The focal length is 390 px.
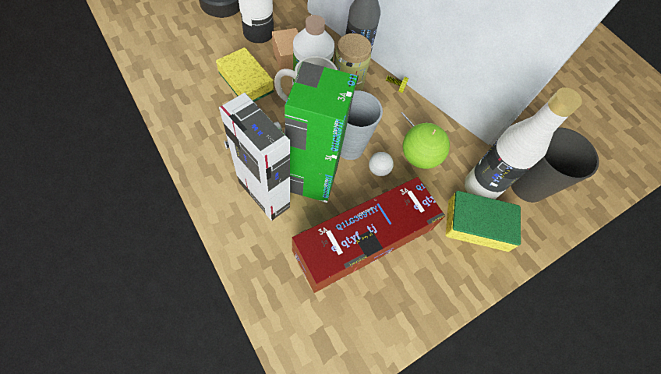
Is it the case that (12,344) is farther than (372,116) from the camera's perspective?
Yes

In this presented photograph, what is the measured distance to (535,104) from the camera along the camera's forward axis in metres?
0.748

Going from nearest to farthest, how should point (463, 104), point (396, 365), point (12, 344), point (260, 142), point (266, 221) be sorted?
point (260, 142), point (396, 365), point (266, 221), point (463, 104), point (12, 344)

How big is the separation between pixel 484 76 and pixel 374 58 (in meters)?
0.229

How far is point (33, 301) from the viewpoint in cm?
130.5

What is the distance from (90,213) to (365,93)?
4.320 feet

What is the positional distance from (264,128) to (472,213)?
1.132ft

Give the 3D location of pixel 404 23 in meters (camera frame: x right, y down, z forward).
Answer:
(0.125, -0.274, 0.650)

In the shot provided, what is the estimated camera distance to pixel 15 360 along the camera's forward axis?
122.4cm

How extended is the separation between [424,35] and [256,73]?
0.292 metres

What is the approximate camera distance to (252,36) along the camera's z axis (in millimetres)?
739

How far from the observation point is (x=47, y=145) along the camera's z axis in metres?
1.567

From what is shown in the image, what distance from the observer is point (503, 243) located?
581 mm

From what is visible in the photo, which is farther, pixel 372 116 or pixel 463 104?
pixel 463 104

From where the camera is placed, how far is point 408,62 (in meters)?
0.702

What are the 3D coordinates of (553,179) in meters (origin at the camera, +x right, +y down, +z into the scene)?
(0.325, -0.011, 0.565)

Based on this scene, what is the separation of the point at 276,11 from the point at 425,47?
33.4 cm

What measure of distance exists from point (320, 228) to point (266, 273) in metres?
0.106

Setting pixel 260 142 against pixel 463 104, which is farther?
pixel 463 104

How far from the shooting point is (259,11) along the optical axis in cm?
68.9

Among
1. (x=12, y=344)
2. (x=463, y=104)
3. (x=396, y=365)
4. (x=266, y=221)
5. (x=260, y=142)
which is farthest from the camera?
(x=12, y=344)

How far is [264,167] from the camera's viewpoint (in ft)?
1.465

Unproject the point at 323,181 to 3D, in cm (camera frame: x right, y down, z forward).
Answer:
(-0.9, -0.8, 55.4)
